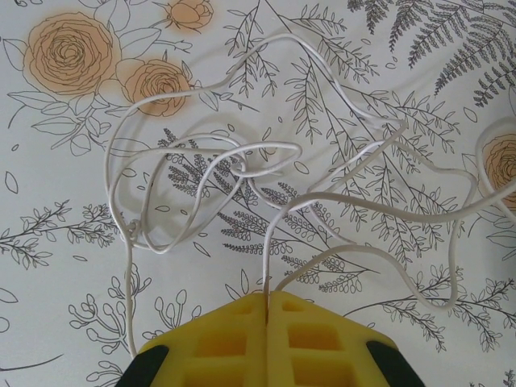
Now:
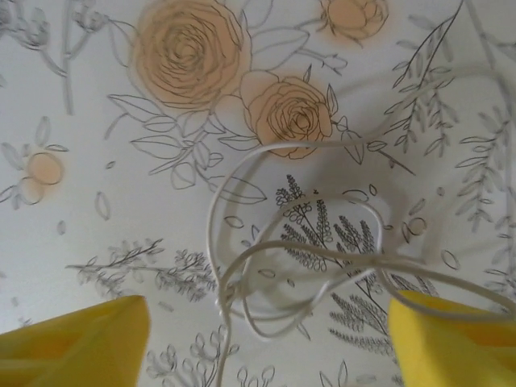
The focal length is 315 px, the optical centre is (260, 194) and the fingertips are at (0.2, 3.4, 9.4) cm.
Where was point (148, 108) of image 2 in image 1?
[43, 98]
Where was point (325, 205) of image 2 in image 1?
[196, 143]
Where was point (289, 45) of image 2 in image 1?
[148, 39]
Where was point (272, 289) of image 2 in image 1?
[169, 222]
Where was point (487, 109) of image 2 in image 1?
[295, 59]
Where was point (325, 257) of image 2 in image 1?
[206, 185]
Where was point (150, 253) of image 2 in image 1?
[59, 214]
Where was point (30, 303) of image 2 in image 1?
out of view
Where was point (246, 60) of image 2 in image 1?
[117, 53]
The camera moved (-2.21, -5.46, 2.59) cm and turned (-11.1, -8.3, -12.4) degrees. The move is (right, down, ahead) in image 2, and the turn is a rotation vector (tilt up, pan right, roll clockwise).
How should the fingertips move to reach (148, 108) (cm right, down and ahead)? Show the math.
In image 1: (43, 98)
Lens distortion: small
Corrected for the turn = (43, 98) rotated by (11.1, 8.3, 12.4) degrees = (120, -4)
Parallax in y = -4 - 108 = -112 px
Pixels from centre = -4 - 194 = -198 px
Depth = (focal length · move down - pixels from centre · move ahead) / parallax = (315 · (-5.46) - (-198) · 2.59) / (-112) = (-1719.9 - (-512.82)) / (-112) = -1207.08 / (-112) = 10.8 cm
Right of the camera = (x - centre x) · depth / focal length = (148 - 260) · 10.8 / 315 = -3.8 cm
Down from the camera = (y - centre y) · depth / focal length = (108 - 194) · 10.8 / 315 = -2.9 cm
Offset = (right, down, depth) - fingertips = (-3.8, -2.9, 10.8) - (0.2, 3.4, 9.4) = (-4.0, -6.3, 1.4) cm
Would closing now pinch that exact spot? no
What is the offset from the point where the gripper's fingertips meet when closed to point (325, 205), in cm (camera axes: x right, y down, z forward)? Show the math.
In image 1: (196, 143)
Lens distortion: small
Corrected for the turn = (196, 143) rotated by (11.1, 8.3, 12.4) degrees = (260, 71)
Parallax in y = 71 - 205 = -134 px
Pixels from centre = 71 - 194 = -123 px
Depth = (focal length · move down - pixels from centre · move ahead) / parallax = (315 · (-5.46) - (-123) · 2.59) / (-134) = (-1719.9 - (-318.57)) / (-134) = -1401.33 / (-134) = 10.5 cm
Right of the camera = (x - centre x) · depth / focal length = (325 - 260) · 10.5 / 315 = 2.2 cm
Down from the camera = (y - centre y) · depth / focal length = (205 - 194) · 10.5 / 315 = 0.4 cm
Offset = (right, down, depth) - fingertips = (2.2, 0.4, 10.5) - (0.2, 3.4, 9.4) = (2.0, -3.0, 1.1) cm
Would closing now pinch that exact spot? no
